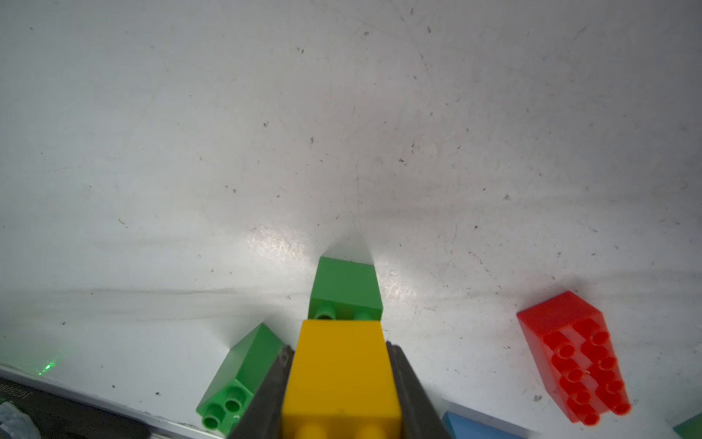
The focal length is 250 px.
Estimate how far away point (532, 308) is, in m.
0.14
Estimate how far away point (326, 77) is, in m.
0.12
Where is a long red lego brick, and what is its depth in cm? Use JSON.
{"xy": [564, 326], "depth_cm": 12.7}
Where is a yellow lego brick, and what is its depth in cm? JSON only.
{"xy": [340, 403], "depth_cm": 6.5}
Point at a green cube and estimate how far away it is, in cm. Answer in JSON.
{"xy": [344, 297], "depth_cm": 11.2}
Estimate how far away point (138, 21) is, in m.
0.11
